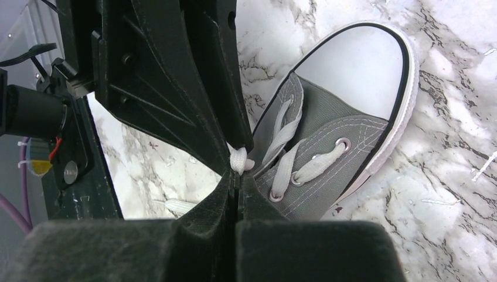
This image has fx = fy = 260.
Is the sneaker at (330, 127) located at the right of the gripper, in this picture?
yes
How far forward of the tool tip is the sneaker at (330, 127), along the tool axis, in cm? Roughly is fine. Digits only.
2
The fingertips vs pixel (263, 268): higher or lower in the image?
higher
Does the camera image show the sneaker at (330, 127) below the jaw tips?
no
